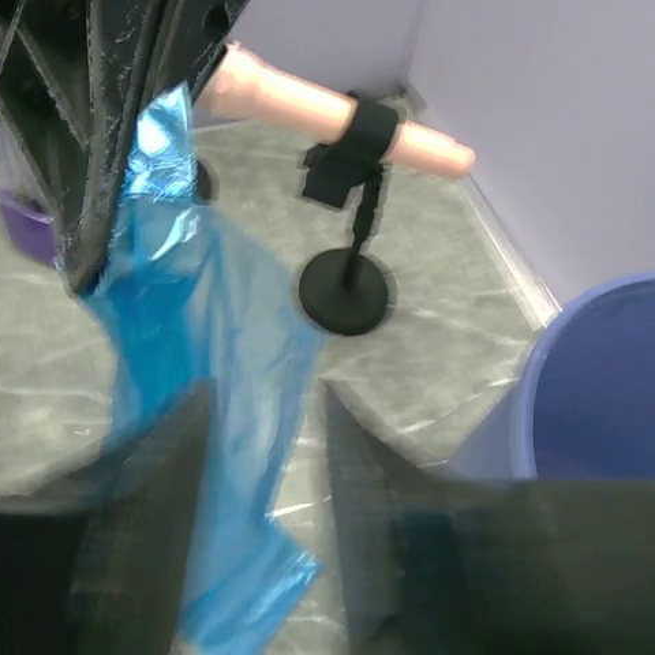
If I wanted my jaws lined up with the trash bag at [190, 299], how far would I slide sideways (cm)? Answer: left by 2.1
Could you estimate how far the trash bag at [190, 299] is from the camera (cm)? Leave out the unit. Answer: 15.1
